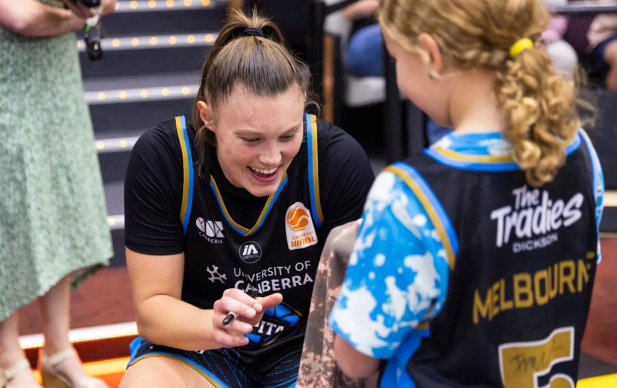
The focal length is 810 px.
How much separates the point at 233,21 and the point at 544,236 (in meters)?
0.79

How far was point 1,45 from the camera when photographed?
2.08 metres

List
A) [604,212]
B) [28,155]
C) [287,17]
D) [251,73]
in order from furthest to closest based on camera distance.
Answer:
[287,17] > [604,212] > [28,155] > [251,73]

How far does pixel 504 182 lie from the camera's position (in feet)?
3.43

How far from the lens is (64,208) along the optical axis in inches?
89.7

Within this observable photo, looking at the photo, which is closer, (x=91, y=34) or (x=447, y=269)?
(x=447, y=269)

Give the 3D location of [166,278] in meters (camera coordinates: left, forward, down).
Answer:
(0.28, 1.62, 0.17)

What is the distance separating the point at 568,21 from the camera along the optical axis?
3371mm

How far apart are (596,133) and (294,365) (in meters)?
1.64

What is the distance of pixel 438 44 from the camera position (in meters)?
1.04

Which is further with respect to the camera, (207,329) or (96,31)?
(96,31)

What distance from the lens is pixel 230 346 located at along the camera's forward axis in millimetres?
1408

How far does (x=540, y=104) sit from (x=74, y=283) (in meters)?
1.79

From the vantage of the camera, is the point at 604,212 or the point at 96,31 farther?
the point at 604,212

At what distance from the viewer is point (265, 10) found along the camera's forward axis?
13.6 feet

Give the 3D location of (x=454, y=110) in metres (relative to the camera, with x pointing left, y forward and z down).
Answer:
(-0.20, 1.09, -0.11)

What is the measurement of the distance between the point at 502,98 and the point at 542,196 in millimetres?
150

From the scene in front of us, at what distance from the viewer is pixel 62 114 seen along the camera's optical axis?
221 cm

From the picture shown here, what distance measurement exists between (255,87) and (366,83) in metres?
2.57

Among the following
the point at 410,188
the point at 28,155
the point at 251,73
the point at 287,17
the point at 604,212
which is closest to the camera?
the point at 410,188

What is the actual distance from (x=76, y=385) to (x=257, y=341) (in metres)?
0.82

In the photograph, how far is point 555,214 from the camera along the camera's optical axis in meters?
1.10

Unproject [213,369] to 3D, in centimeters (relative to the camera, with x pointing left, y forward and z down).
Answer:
(19, 164, 36)
